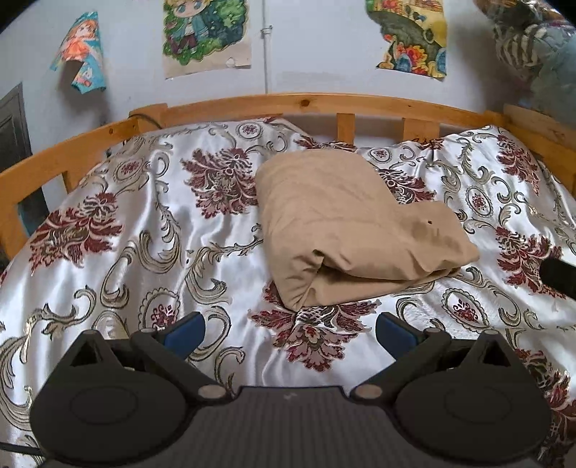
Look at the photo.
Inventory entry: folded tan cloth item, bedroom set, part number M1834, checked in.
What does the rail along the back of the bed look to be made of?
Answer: Wood
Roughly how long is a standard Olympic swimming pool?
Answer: An Olympic swimming pool is 50 metres long.
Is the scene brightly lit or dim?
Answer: Brightly lit
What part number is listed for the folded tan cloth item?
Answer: The part number listed is M1834.
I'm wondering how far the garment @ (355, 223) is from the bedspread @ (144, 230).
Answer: approx. 0.245 m
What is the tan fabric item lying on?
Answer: A patterned bedspread
